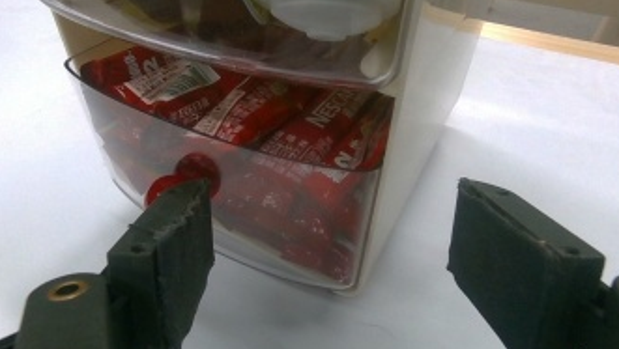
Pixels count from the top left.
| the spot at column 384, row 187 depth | 0.11 meters. |
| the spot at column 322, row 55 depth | 0.10 meters. |
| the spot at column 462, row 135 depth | 0.25 meters. |
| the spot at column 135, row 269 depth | 0.07 meters. |
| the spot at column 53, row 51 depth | 0.32 meters. |
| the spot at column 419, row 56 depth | 0.10 meters. |
